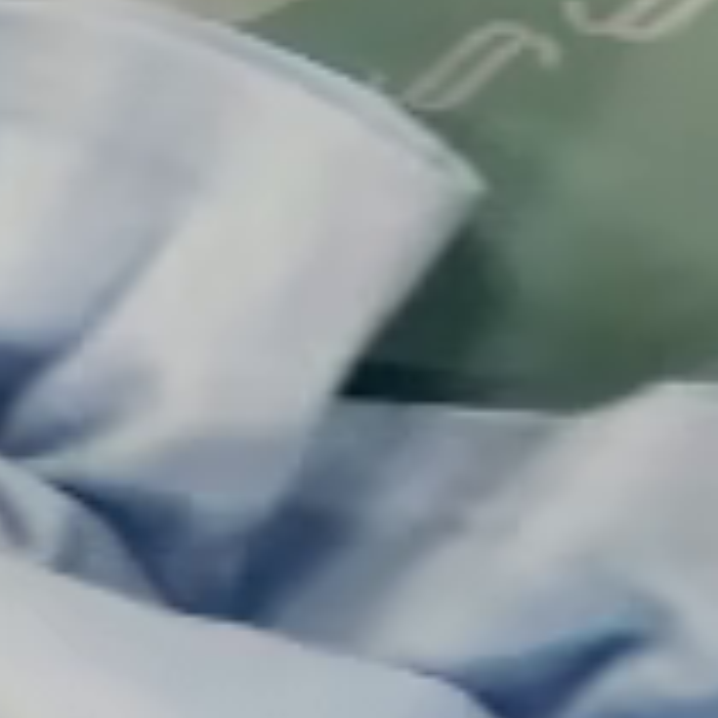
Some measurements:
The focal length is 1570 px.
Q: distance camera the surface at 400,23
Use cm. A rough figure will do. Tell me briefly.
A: Its depth is about 25 centimetres.
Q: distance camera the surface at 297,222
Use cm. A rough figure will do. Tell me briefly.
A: Its depth is about 25 centimetres.
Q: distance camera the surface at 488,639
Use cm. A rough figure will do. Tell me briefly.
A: Its depth is about 24 centimetres.
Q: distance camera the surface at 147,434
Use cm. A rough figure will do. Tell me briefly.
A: Its depth is about 26 centimetres.
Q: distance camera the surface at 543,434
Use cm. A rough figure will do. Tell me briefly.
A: Its depth is about 24 centimetres.
